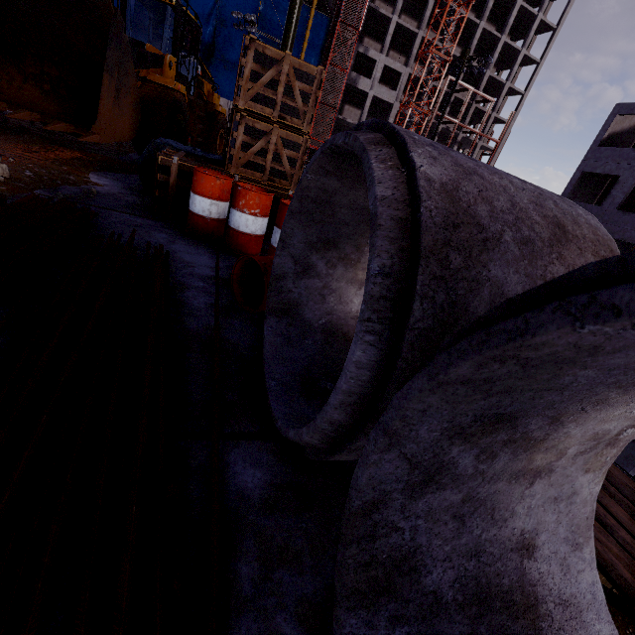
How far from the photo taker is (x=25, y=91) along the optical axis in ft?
22.2

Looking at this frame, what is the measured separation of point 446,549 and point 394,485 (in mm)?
367

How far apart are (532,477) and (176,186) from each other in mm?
5580

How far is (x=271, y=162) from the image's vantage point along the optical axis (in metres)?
5.30

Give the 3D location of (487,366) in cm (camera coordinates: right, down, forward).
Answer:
(36, 10, 66)

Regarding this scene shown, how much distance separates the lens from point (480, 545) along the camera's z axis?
114cm

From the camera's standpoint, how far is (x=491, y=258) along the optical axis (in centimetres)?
109

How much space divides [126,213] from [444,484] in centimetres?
527

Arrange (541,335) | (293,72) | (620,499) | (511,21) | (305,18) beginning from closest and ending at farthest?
1. (541,335)
2. (620,499)
3. (293,72)
4. (305,18)
5. (511,21)

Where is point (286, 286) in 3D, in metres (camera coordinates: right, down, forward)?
(-0.24, -0.24, 2.45)

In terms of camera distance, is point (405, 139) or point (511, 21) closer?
point (405, 139)

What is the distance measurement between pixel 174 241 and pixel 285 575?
3995mm

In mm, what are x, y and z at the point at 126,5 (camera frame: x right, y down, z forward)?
(-5419, -8853, 9008)

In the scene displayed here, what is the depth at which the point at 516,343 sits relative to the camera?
21.6 inches

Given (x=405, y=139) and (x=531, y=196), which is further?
(x=531, y=196)

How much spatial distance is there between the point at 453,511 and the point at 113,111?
26.7ft

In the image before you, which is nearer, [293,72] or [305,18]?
[293,72]

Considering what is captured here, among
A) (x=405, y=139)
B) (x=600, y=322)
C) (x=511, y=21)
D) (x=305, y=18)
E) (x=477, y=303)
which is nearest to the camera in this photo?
(x=600, y=322)

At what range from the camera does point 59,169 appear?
5.36 m

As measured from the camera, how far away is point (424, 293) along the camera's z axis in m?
0.98

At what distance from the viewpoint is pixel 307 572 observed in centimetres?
131

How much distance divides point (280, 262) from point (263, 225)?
237 centimetres

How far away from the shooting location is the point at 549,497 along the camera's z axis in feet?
4.15
